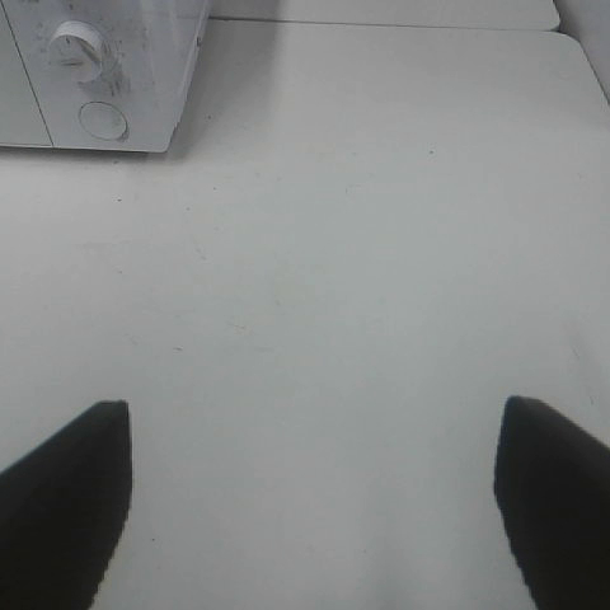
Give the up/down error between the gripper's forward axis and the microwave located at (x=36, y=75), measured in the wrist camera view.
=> Up by 4.5 cm
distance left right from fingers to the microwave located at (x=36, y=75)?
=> Left by 19.5 cm
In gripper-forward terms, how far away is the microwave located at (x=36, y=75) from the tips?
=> Roughly 39.2 cm
